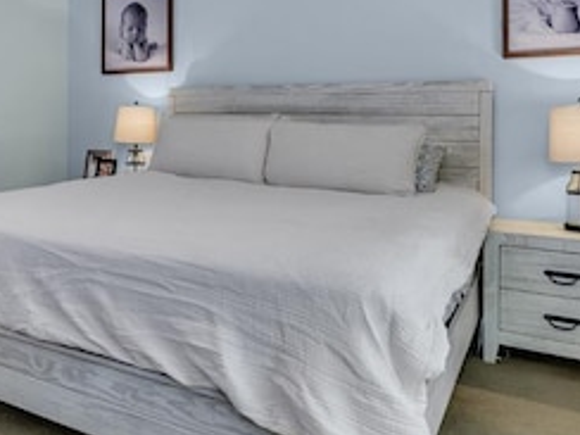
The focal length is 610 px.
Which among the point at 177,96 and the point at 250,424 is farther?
the point at 177,96

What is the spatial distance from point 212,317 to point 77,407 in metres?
0.62

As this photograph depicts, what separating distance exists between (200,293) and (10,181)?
116 inches

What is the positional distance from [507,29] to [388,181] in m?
1.05

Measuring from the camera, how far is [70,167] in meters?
4.50

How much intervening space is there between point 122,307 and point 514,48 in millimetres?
2398

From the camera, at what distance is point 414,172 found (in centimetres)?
296

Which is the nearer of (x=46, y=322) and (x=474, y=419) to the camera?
(x=46, y=322)

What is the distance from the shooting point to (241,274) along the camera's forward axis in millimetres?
1611

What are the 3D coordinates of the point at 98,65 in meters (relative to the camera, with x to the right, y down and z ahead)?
(-1.44, -1.13, 4.25)

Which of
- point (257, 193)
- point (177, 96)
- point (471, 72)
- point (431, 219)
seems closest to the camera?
point (431, 219)

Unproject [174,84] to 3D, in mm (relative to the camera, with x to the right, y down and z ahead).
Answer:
(-802, -917, 4007)

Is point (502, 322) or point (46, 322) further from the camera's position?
point (502, 322)

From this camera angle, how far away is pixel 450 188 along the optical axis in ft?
10.5

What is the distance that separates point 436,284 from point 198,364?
2.20 ft

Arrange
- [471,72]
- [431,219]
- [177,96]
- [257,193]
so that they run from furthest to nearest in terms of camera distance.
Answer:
[177,96] > [471,72] > [257,193] > [431,219]

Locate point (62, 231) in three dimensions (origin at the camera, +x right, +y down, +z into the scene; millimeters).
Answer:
(-739, 45, 1895)

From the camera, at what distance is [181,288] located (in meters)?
1.68

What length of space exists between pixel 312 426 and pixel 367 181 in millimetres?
1541

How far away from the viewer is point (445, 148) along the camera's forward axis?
331 centimetres

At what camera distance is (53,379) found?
1937 mm

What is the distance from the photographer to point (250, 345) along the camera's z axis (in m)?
1.61

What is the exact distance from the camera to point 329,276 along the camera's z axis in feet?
5.08
